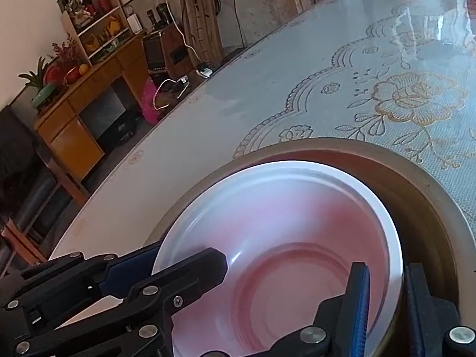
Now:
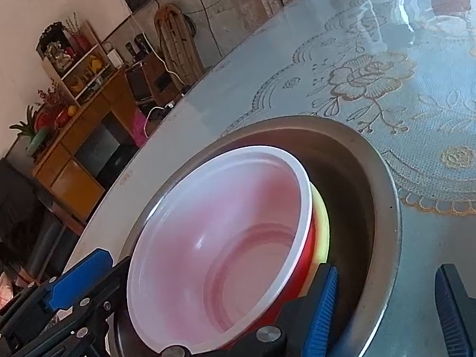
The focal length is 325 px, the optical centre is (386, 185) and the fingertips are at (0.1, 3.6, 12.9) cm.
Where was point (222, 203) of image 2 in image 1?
[264, 213]
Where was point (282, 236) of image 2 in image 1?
[325, 260]
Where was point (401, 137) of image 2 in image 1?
[452, 173]
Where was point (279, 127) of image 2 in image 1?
[339, 149]
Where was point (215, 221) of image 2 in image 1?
[254, 230]
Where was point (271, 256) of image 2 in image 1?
[308, 277]
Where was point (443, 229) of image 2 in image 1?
out of view
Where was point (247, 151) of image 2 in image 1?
[303, 166]
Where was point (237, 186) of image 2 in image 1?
[284, 200]
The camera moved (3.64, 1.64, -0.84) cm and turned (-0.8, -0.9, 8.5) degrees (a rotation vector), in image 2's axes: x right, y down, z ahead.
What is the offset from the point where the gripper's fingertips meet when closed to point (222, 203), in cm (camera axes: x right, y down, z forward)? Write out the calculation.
Match in image 1: (264, 213)
Lens distortion: too large to triangulate
Depth ≈ 16.6 cm
Right of the camera ≈ -9.2 cm
Down from the camera ≈ 1.0 cm
Offset = (right, down, depth) - fingertips = (-9.2, 1.0, 16.6) - (0.1, 3.6, 12.9) = (-9.3, -2.6, 3.7) cm
Would the fingertips close on that exact spot? no
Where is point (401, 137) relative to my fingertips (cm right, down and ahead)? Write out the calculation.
Match in image 1: (452, 173)
Lens distortion: small
Without the rotation = (452, 173) rotated by (0.8, 0.9, -8.5) degrees = (455, 158)
Shift in x = 455 - 401 = 54 px
Pixels from centre = 455 - 386 = 69 px
Depth = (focal length × move right - pixels from centre × move ahead) / shift = (325 × 3.64 - 69 × (-0.84)) / 54 = (1183 - (-57.96)) / 54 = 1240.96 / 54 = 23.0 cm
Right of the camera = (x - centre x) × depth / focal length = (401 - 386) × 23.0 / 325 = 1.1 cm
Down from the camera = (y - centre y) × depth / focal length = (137 - 185) × 23.0 / 325 = -3.4 cm
Offset = (right, down, depth) - fingertips = (1.1, -3.4, 23.0) - (0.1, 3.6, 12.9) = (1.0, -7.0, 10.1) cm
Would the fingertips close on that exact spot? no
